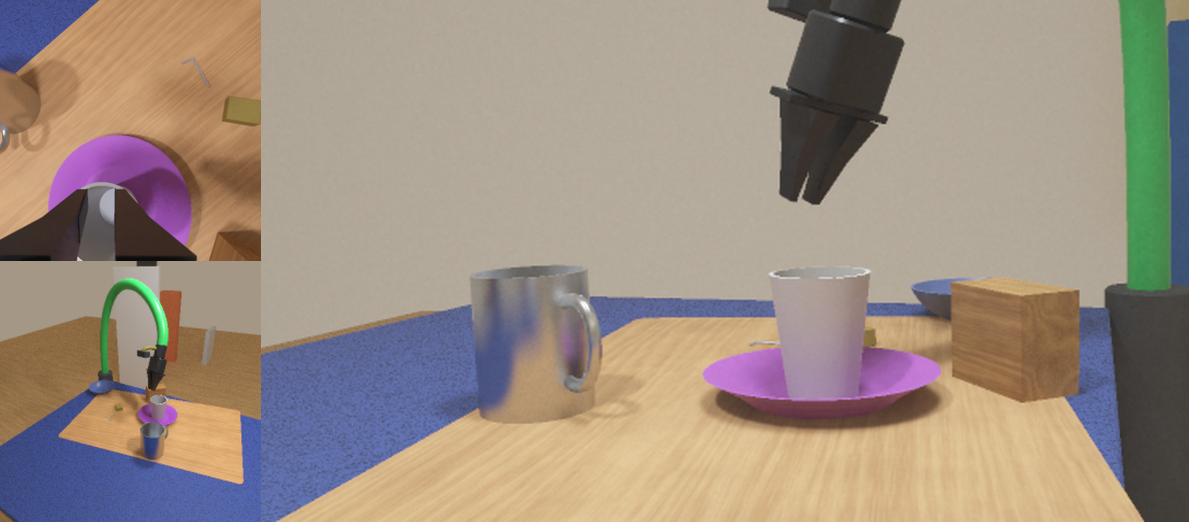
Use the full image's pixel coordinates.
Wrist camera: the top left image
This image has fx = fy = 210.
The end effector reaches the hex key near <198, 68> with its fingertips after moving twelve centimetres right, ten centimetres up and seventeen centimetres forward.
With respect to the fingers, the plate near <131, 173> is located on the right.
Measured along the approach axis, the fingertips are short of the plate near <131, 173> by thirteen centimetres.
